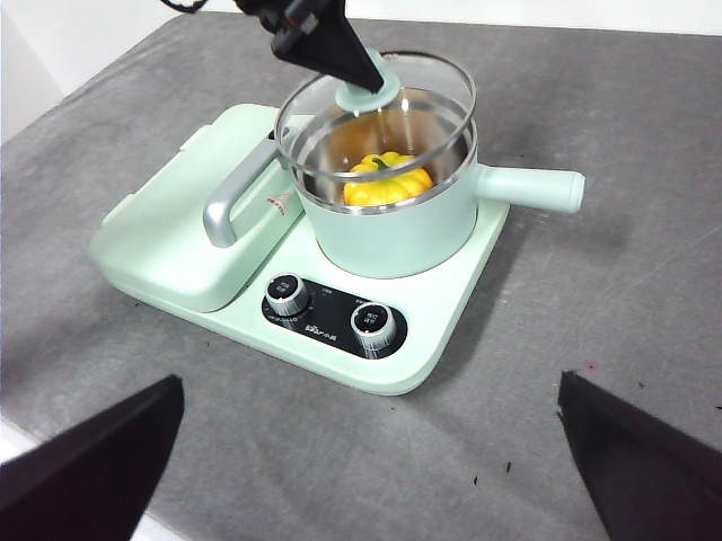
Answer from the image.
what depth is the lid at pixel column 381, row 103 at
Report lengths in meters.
Roughly 0.404 meters from the viewpoint.
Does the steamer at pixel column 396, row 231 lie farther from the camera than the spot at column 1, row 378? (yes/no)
No
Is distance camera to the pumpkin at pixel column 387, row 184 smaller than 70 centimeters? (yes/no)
Yes
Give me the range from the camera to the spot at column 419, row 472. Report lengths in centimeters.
I'd say 38.5 centimeters.
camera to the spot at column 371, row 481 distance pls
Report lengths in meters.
Around 0.387 meters.
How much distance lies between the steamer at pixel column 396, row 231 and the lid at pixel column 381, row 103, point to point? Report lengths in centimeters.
approx 10.4 centimeters
